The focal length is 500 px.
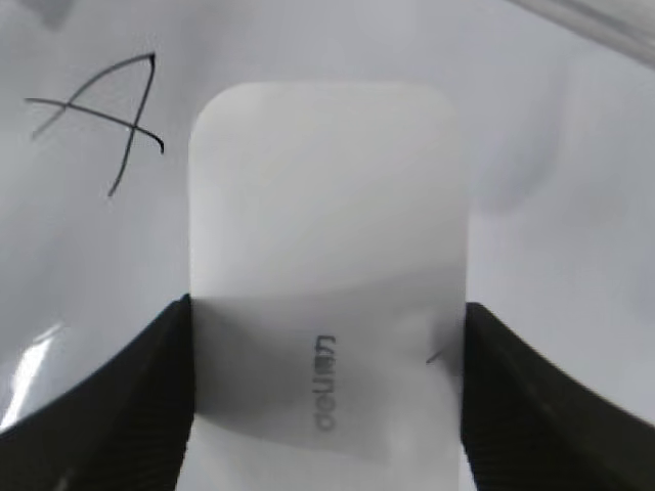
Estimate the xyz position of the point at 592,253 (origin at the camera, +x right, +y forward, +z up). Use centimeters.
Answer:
(13.1, 25.4, -1.3)

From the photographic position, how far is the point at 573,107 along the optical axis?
25.1cm

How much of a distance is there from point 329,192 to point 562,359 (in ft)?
0.678

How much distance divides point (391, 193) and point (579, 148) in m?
0.185

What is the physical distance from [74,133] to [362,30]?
0.173 metres

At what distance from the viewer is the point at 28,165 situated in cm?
29.5

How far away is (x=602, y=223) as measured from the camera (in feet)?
0.827

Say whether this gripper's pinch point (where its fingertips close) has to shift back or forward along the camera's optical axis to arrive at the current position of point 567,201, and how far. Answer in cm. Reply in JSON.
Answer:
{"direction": "forward", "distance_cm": 13.3}

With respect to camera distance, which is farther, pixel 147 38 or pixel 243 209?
pixel 147 38

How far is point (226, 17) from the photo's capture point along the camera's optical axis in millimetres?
274

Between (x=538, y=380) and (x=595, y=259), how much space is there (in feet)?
0.649

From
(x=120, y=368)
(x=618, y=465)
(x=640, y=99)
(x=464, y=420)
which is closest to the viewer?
(x=618, y=465)

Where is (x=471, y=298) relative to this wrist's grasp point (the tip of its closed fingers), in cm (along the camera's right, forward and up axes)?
(7.5, 14.3, -1.2)

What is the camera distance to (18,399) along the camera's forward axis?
0.953 ft

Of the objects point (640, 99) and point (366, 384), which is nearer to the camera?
point (366, 384)

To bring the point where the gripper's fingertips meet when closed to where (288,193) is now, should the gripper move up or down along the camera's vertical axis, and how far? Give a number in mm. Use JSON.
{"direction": "up", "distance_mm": 33}

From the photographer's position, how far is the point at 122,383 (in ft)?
0.270

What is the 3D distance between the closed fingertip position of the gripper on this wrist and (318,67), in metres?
0.185

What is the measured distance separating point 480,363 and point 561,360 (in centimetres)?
19.1

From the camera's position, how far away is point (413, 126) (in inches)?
4.19

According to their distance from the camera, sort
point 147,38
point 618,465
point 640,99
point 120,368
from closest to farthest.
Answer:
point 618,465 → point 120,368 → point 640,99 → point 147,38

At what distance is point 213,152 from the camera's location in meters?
0.111

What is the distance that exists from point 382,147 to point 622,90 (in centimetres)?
19.9

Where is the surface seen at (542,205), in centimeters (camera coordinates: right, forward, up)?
(10.8, 25.6, 1.1)

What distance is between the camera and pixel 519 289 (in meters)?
0.260

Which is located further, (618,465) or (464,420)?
(464,420)

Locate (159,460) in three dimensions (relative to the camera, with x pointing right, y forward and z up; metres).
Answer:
(-0.030, 0.089, -0.041)
